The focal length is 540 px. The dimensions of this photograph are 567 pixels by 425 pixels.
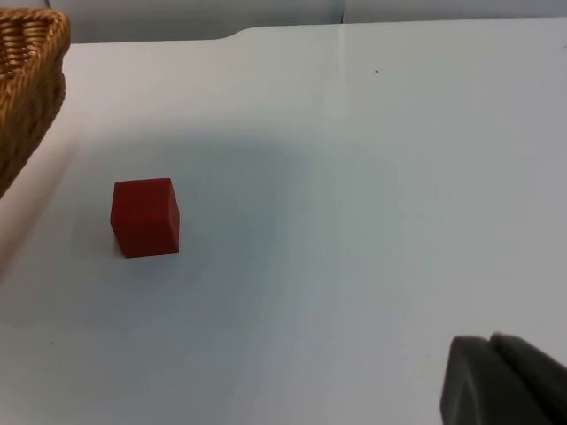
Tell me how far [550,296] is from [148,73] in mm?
520

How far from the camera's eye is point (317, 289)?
46.3cm

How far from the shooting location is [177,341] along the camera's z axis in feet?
1.425

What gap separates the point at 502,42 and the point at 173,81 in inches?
16.92

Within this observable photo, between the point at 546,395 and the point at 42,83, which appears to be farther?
the point at 42,83

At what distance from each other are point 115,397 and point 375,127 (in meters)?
0.386

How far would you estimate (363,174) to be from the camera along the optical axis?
55.7 centimetres

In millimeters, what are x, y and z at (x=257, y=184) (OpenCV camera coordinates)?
(-26, -44, 550)

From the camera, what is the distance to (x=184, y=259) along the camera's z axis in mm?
489

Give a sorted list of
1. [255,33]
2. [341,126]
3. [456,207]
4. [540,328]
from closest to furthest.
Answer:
[540,328]
[456,207]
[341,126]
[255,33]

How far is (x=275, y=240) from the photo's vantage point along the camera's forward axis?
501 mm

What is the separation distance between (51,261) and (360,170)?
0.310m

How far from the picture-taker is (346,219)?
1.694ft

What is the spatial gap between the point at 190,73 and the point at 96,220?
0.842 feet

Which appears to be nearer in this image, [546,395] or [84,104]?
[546,395]

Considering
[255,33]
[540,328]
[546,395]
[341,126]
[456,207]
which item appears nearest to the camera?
[546,395]

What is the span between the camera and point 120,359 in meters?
0.425

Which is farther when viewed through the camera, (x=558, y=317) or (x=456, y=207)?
(x=456, y=207)

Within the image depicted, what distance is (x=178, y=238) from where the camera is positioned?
0.503m

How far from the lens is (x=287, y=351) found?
427 mm

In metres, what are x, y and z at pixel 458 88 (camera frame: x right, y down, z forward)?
(0.210, -0.166, 0.648)

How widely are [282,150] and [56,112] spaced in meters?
0.225

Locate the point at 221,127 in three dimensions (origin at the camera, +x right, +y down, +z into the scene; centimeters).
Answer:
(-6.9, -11.3, 61.1)
